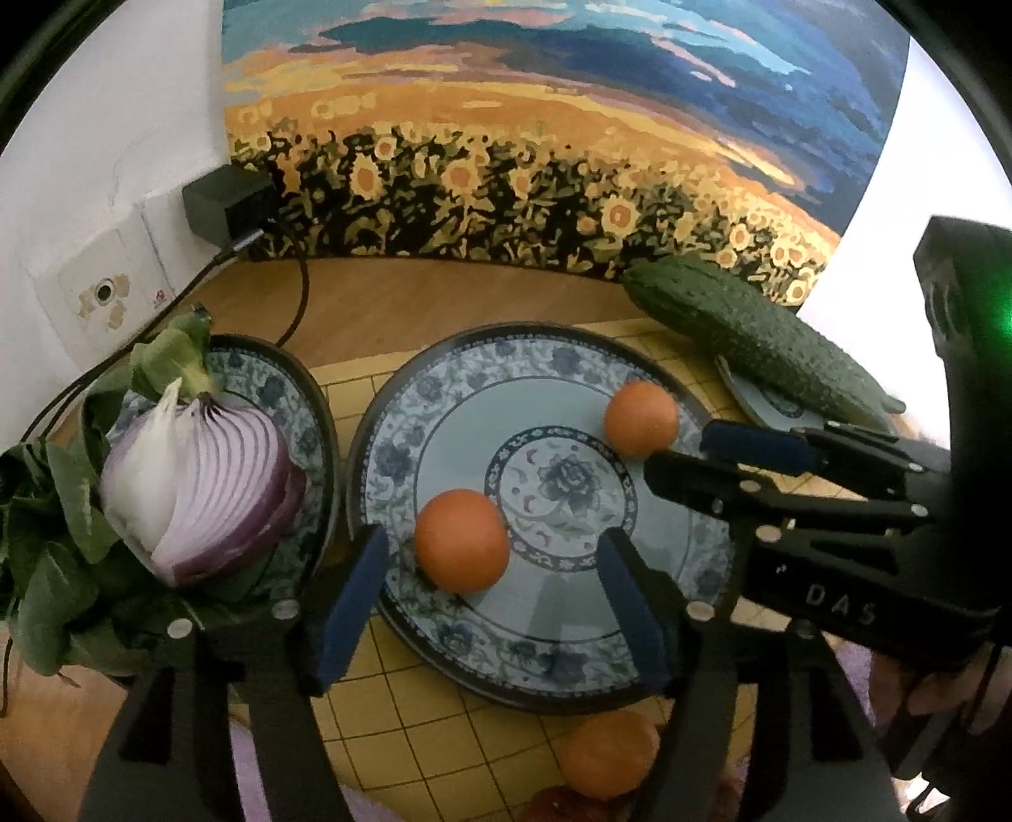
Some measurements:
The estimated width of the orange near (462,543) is 1 in.
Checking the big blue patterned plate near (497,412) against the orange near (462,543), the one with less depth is the orange.
